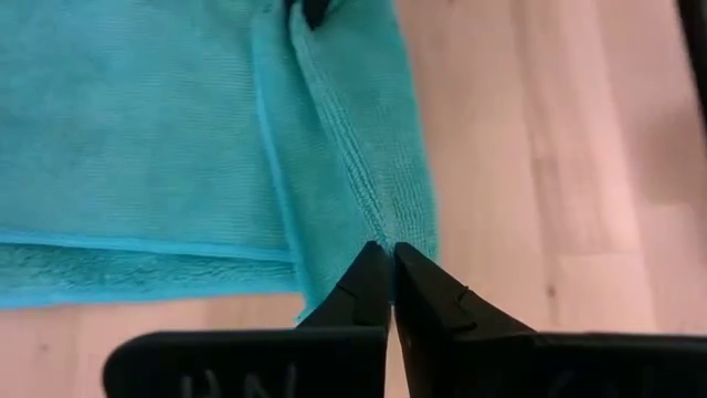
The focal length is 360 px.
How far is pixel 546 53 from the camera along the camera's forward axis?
0.175 m

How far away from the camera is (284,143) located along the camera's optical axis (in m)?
0.147

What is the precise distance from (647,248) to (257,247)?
171 mm

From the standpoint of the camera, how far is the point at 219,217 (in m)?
0.141

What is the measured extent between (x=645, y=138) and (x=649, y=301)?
0.077 metres

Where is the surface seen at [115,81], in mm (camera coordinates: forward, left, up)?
(150, 102, 51)

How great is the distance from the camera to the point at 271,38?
6.10 inches

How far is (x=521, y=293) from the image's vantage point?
0.491 feet

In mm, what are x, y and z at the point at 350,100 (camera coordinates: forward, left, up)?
(147, 2, 42)

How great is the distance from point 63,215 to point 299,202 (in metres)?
0.092

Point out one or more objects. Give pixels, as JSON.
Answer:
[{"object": "teal towel", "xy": [370, 221]}]

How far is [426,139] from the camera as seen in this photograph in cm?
16.0

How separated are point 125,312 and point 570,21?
24.3 cm

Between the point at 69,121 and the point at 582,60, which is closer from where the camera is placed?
the point at 69,121

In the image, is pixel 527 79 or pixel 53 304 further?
pixel 527 79

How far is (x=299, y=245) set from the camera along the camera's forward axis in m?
0.138

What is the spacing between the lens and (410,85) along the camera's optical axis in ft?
0.521
